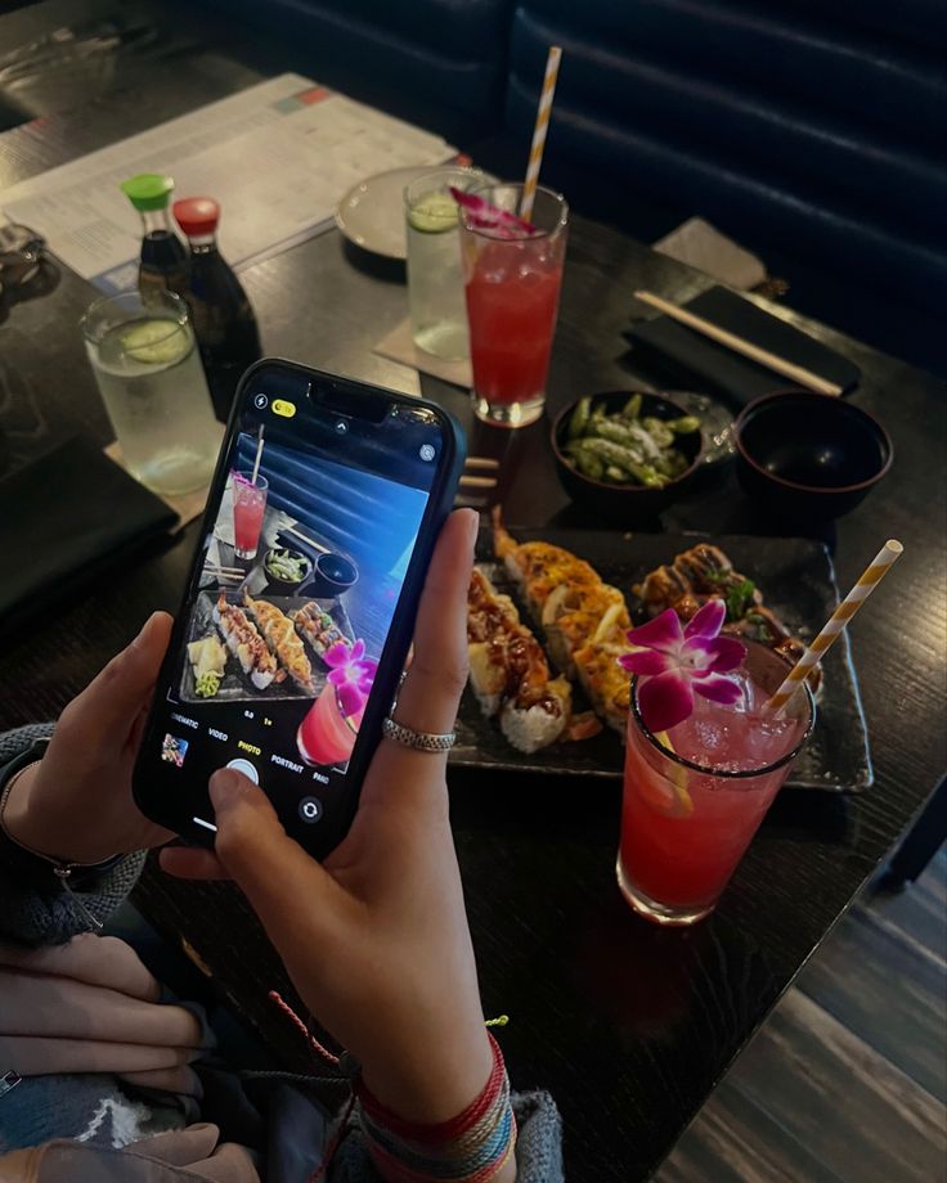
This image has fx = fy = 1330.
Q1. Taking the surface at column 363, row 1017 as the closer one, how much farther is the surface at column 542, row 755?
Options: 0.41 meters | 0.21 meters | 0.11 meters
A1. 0.11 meters

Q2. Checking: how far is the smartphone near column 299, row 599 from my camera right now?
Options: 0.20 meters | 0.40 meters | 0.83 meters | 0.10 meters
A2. 0.40 meters

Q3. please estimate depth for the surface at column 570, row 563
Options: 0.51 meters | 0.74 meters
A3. 0.51 meters

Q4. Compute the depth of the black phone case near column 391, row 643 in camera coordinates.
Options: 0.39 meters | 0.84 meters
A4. 0.39 meters

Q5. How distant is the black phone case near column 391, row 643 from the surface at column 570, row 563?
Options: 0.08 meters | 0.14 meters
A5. 0.14 meters

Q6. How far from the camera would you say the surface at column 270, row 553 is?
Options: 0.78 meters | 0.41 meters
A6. 0.41 meters

